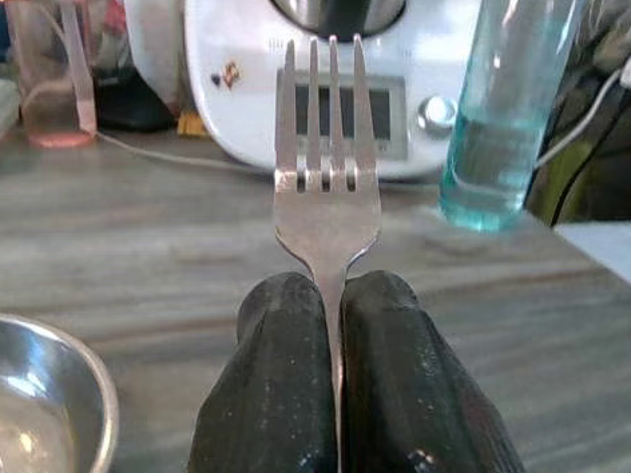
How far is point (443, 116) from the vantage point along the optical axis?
0.501m

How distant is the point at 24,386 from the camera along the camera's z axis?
21.1 cm

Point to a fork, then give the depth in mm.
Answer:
(326, 223), 118 mm

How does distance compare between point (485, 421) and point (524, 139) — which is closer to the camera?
point (485, 421)

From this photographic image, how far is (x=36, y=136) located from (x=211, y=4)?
0.225m

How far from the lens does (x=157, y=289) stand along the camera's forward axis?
1.052 feet

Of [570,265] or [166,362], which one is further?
[570,265]

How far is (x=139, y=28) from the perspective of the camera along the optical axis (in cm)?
61.2

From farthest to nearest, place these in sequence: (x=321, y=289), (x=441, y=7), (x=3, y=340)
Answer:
(x=441, y=7) → (x=3, y=340) → (x=321, y=289)

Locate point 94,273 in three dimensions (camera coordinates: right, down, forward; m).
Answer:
(-0.140, 0.023, 0.331)

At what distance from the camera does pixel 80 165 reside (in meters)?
0.502

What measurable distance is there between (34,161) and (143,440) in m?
0.384

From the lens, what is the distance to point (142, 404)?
0.231 m

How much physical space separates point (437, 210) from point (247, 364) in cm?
42.8

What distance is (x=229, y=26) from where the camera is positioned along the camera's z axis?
1.684ft

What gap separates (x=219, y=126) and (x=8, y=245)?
20.7 centimetres

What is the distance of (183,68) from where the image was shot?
66.1 cm

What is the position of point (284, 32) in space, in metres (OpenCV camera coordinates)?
(-0.031, -0.194, 0.521)
